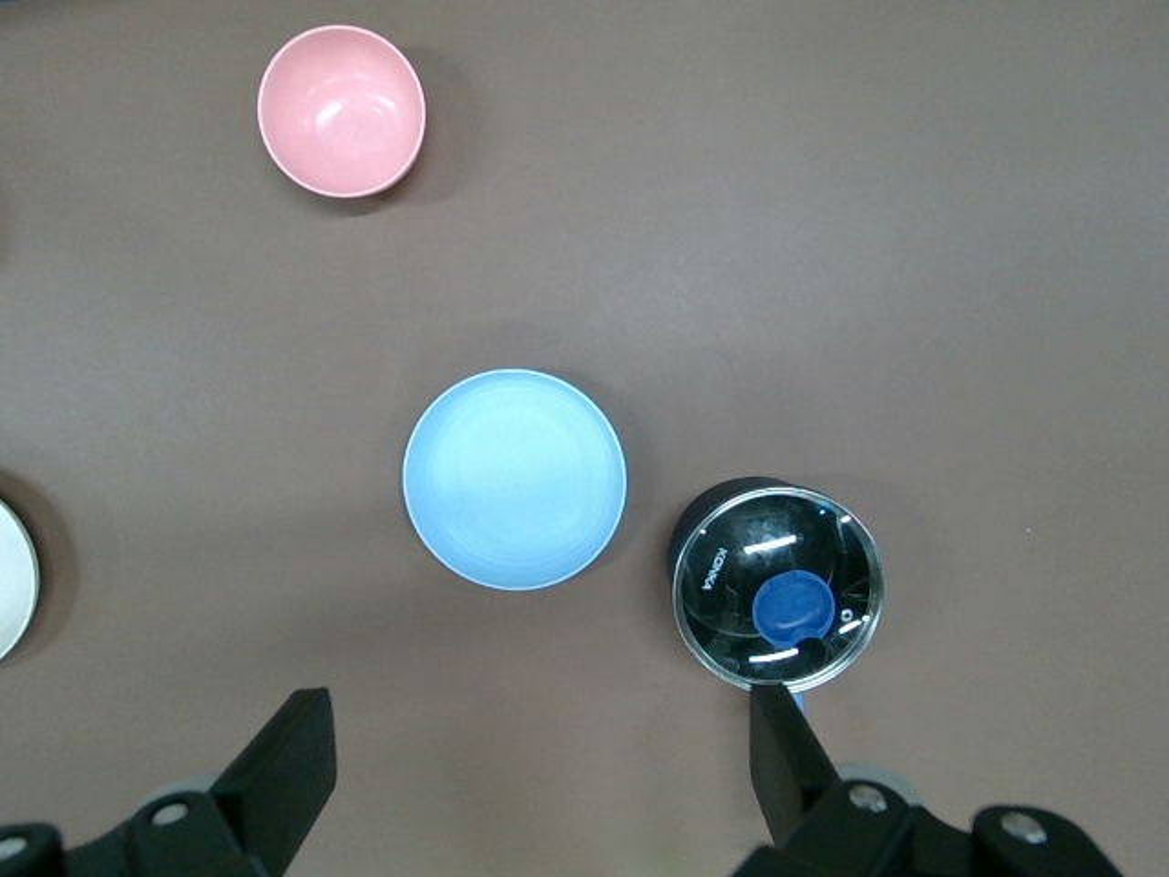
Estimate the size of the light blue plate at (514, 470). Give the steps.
Actual size ≈ 19.8 cm
Opposite edges: (404, 479), (625, 479)
Apparent size = 625 - 404 = 221 px
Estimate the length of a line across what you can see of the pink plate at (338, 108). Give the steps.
Actual size ≈ 13.8 cm
Opposite edges: (258, 111), (424, 111)
Apparent size = 424 - 258 = 166 px
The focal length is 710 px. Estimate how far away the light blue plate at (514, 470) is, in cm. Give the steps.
Depth = focal length · actual size / apparent size = 710 · 19.8 / 221 = 63.6 cm
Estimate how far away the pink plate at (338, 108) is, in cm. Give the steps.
Depth = focal length · actual size / apparent size = 710 · 13.8 / 166 = 59.0 cm
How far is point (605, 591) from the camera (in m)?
0.665
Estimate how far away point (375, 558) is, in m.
0.664
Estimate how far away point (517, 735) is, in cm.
67.9
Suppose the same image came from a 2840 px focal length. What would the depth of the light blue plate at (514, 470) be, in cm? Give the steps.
Depth = focal length · actual size / apparent size = 2840 · 19.8 / 221 = 254.4 cm
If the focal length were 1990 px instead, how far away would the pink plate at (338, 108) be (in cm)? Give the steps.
Depth = focal length · actual size / apparent size = 1990 · 13.8 / 166 = 165.4 cm
